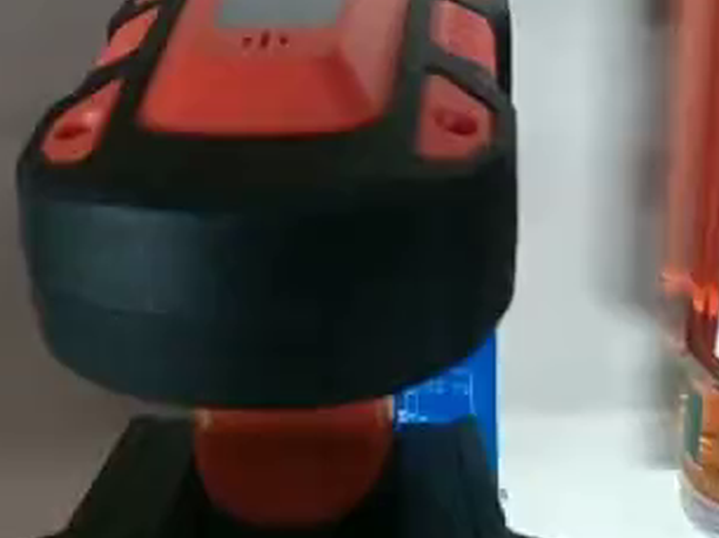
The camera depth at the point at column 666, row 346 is 33.0 cm.
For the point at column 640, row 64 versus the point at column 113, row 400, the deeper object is the point at column 113, row 400.
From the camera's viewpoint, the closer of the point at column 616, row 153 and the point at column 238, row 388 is the point at column 238, row 388.
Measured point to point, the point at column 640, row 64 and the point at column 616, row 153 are 3.1 cm apart.
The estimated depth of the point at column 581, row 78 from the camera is 28.5 cm.
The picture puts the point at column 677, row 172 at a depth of 27.5 cm.
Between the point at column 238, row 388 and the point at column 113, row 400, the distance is 29.6 cm.
